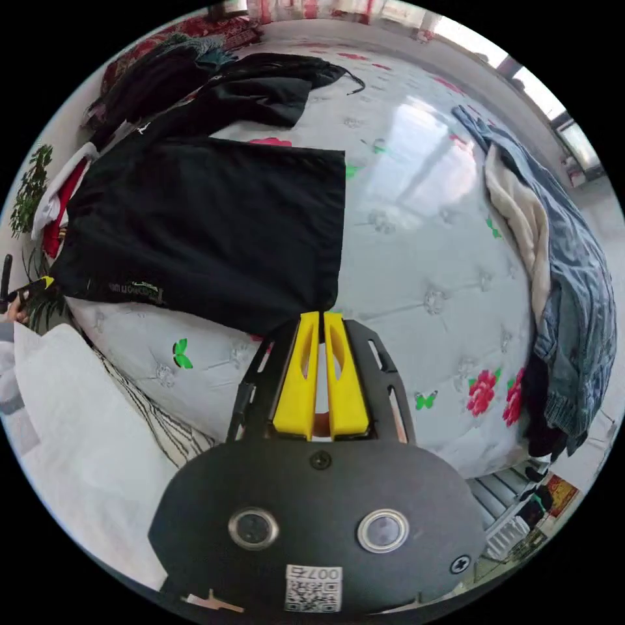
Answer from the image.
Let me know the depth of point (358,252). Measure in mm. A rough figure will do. Estimated at 244 millimeters.
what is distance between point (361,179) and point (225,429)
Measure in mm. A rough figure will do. It's about 450 millimeters.
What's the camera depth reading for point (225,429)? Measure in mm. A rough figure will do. It's 226 millimeters away.
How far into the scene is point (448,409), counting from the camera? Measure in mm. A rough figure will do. 243 millimeters.
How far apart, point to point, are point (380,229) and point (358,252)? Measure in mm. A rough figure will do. Around 55 millimeters, point to point.
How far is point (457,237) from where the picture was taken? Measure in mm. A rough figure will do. Approximately 249 millimeters.
